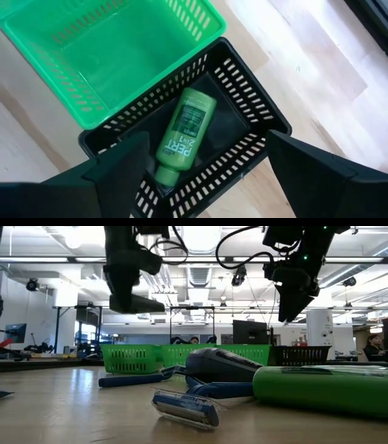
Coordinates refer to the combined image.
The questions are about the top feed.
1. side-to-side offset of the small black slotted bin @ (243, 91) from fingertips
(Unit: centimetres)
right 4 centimetres
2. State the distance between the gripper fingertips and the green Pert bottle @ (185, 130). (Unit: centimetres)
9 centimetres
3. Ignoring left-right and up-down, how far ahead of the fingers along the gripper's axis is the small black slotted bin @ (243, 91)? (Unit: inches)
4 inches
